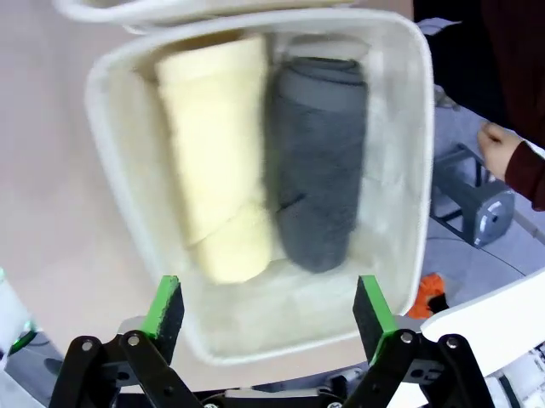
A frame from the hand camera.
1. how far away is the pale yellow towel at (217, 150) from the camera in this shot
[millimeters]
222 millimeters.
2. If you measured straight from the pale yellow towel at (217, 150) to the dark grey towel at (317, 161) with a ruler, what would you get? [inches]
I get 3 inches.
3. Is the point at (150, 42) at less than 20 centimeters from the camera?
yes
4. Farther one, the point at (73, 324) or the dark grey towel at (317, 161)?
The point at (73, 324) sits farther back.
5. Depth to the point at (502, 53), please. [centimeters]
Estimated at 31 centimeters.
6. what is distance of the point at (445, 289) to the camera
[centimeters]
Looks like 174 centimeters.
